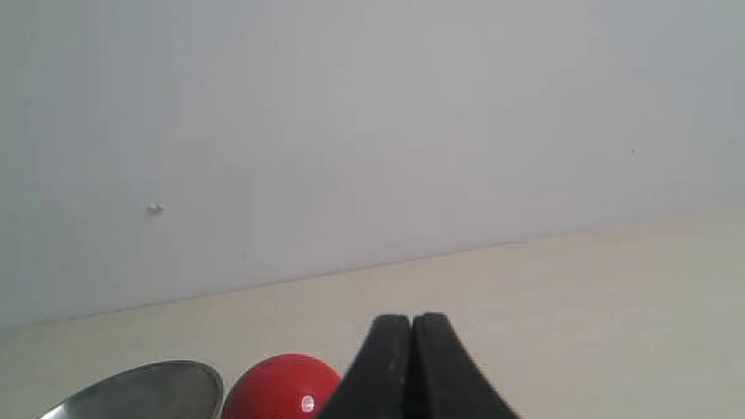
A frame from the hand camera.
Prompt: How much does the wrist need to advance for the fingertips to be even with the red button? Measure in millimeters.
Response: 242 millimeters

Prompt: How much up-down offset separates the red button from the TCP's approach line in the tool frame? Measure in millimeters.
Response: Down 209 millimeters

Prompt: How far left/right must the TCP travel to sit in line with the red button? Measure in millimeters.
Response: Left 85 millimeters

